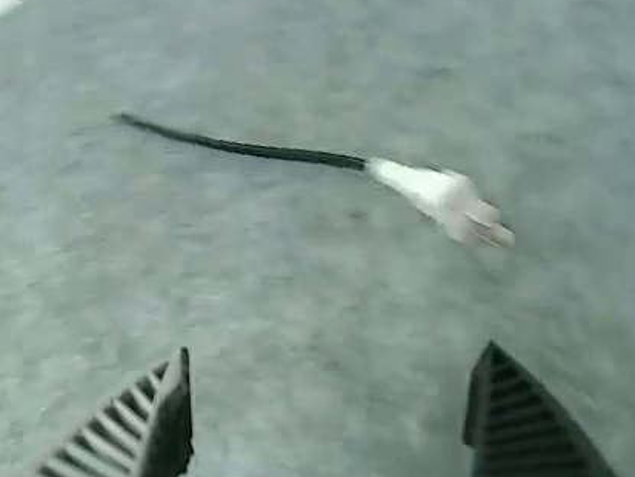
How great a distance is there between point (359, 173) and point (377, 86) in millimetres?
43

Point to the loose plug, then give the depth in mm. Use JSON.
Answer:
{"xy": [443, 197], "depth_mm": 215}

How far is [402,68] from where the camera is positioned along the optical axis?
27.9cm

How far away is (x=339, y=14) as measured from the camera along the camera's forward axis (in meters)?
0.308

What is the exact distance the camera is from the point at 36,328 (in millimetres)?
254

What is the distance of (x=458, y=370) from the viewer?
0.205m

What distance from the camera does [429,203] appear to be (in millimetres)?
222

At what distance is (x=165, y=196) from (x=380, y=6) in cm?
12.4

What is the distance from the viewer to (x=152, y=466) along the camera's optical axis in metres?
0.094

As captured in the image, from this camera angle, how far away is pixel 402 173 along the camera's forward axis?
0.239 m

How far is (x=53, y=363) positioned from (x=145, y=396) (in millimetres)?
152

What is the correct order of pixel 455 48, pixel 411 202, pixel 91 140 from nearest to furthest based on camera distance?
pixel 411 202 → pixel 455 48 → pixel 91 140

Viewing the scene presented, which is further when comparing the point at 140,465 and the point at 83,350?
the point at 83,350

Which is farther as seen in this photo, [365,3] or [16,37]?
[16,37]

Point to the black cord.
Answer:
[240, 150]

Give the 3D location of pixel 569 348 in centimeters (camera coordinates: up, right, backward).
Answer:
(-3.1, 7.1, -20.2)

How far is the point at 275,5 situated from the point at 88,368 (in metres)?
0.186

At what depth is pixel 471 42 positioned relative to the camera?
277mm

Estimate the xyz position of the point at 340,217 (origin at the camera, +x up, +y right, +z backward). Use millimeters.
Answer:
(7, 8, -247)
